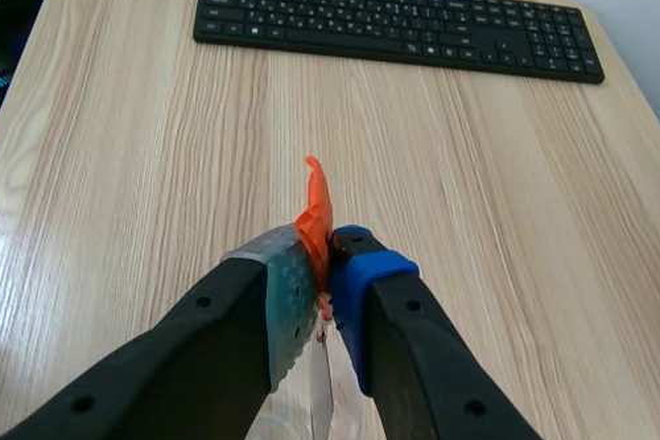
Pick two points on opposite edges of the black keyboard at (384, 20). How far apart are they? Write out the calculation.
Actual span ≈ 40.8 cm
Edge pixels: (198, 0), (592, 44)
Apparent span = sqrt((592 - 198)^2 + (44 - 0)^2) = 396 px
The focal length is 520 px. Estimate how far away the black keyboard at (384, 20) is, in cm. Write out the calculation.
Distance = focal length * actual span / apparent span = 520 * 40.8 / 396 = 53.6 cm
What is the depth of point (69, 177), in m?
0.36
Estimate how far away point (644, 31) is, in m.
0.61
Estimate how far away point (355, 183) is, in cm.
40.7
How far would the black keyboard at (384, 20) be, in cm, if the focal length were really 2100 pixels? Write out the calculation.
Distance = focal length * actual span / apparent span = 2100 * 40.8 / 396 = 216.4 cm
